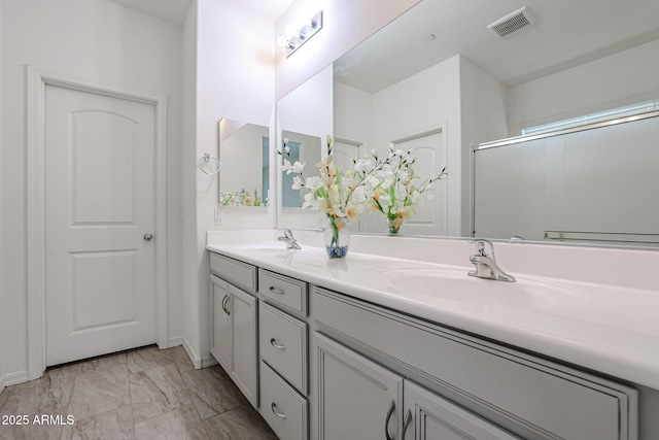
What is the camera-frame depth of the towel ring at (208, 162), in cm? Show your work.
Opposite edges: (208, 152), (208, 175)
Real size across the line of sight: about 15.8 cm
Size in the image = 175 - 152 = 23 px
Focal length: about 290 px
Distance = focal length * real size / size in the image = 290 * 15.8 / 23 = 199.2 cm
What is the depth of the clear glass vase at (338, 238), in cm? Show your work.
Opposite edges: (332, 218), (329, 258)
Real size across the line of sight: about 18.6 cm
Size in the image = sqrt((332 - 329)^2 + (258 - 218)^2) = 40 px
Distance = focal length * real size / size in the image = 290 * 18.6 / 40 = 134.8 cm
